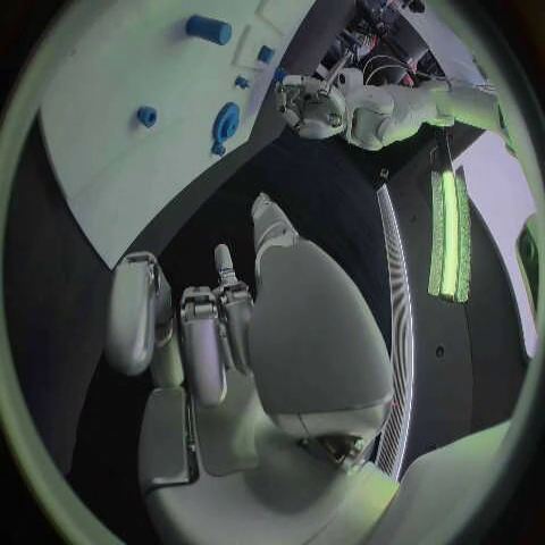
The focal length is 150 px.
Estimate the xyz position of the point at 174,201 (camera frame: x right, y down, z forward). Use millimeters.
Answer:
(-169, -102, 234)

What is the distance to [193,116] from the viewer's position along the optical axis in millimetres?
143

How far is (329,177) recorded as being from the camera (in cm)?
146.8

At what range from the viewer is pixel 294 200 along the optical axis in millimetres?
1064

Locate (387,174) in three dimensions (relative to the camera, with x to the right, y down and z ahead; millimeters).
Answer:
(2244, -1477, 2128)

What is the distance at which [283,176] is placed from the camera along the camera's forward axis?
1.09 metres

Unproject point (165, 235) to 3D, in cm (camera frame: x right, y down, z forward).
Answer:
(-20.7, -5.9, 26.5)

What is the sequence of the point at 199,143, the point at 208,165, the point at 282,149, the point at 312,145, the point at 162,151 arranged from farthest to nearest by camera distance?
the point at 312,145, the point at 282,149, the point at 208,165, the point at 199,143, the point at 162,151

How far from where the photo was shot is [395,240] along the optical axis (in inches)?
63.08

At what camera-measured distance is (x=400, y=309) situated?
4.036ft

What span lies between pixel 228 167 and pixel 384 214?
2585mm

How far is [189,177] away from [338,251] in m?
1.14

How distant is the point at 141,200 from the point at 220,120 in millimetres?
152

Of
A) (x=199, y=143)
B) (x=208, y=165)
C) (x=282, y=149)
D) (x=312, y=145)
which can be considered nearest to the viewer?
(x=199, y=143)

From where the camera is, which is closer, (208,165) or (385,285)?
(208,165)

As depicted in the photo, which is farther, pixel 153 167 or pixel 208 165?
pixel 208 165

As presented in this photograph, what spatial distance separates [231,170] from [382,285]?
5.430ft

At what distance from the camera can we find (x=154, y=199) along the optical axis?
0.17 m

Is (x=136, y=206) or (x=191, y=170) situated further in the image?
(x=191, y=170)

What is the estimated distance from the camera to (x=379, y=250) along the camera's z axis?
1567 millimetres

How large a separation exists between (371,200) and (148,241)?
269.8 cm

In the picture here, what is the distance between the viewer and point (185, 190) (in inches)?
9.87

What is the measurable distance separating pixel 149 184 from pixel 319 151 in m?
1.96
